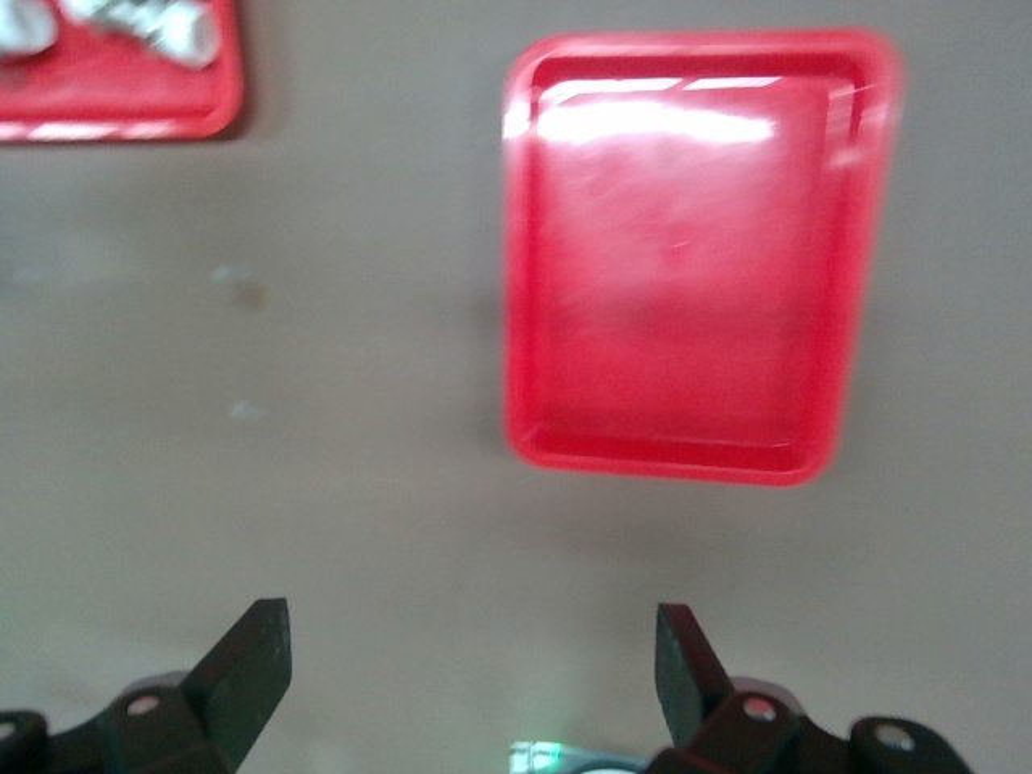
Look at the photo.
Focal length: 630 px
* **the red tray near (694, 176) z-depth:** 473 millimetres
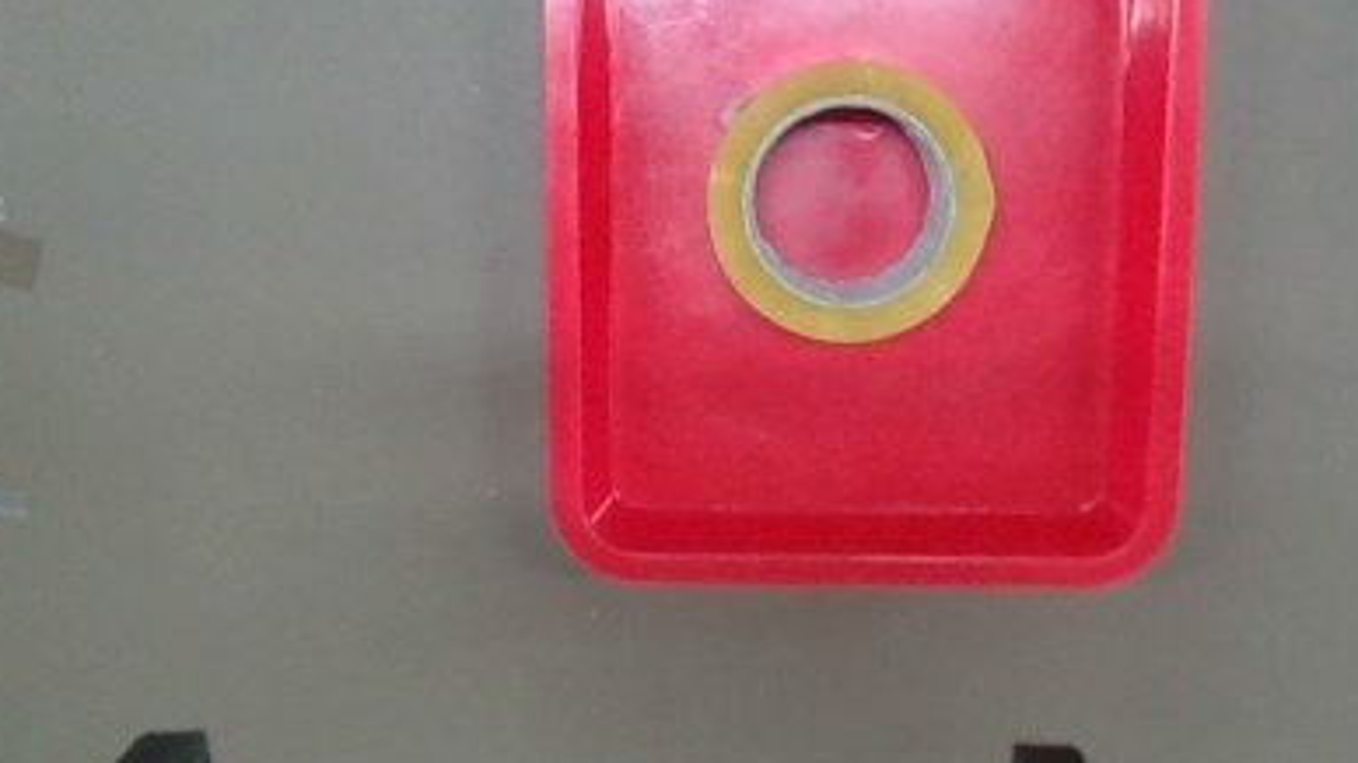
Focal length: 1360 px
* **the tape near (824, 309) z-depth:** 535 millimetres
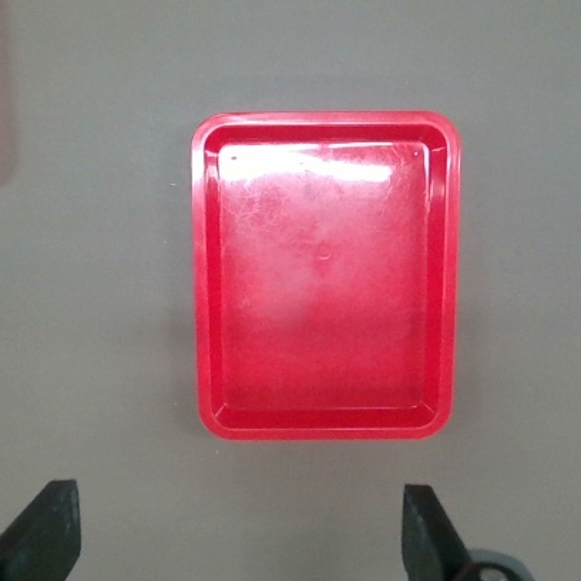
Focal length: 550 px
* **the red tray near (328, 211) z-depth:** 573 millimetres
